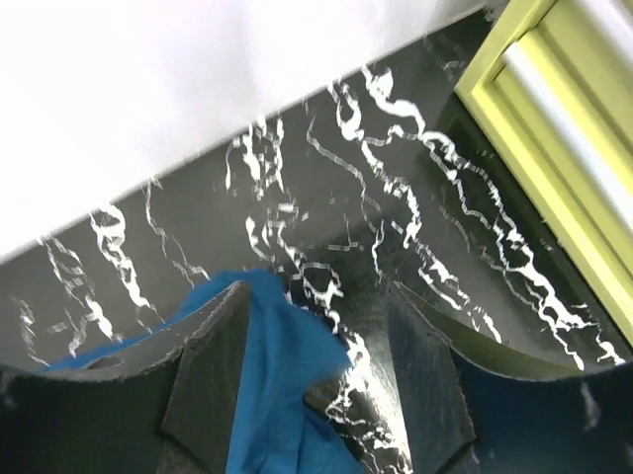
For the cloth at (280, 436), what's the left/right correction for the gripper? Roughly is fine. 3 cm left, more or less.
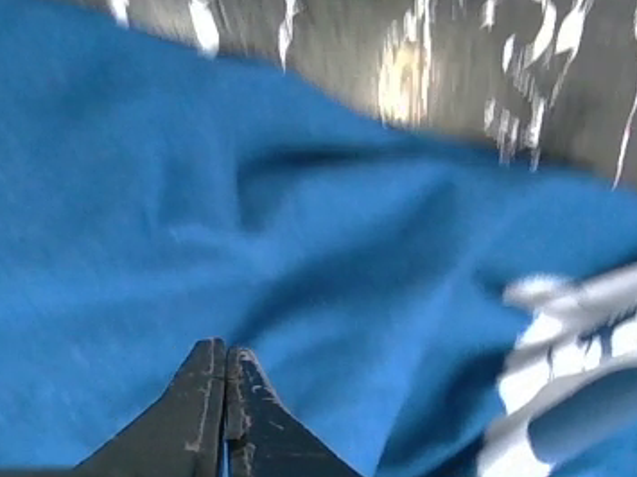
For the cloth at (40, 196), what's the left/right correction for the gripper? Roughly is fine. 5 cm left, more or less.
